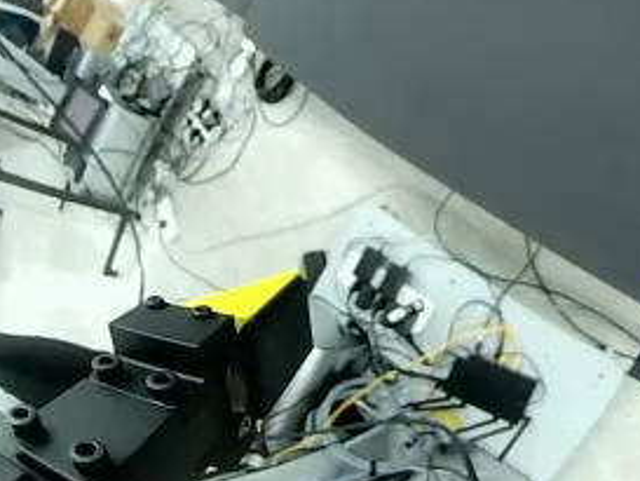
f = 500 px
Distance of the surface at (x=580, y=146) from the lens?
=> 43.0 centimeters.
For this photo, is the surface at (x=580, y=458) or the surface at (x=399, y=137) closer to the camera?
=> The surface at (x=399, y=137).
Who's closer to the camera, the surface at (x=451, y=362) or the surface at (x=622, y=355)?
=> The surface at (x=622, y=355).
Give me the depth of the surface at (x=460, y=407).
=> 112.6 centimeters.
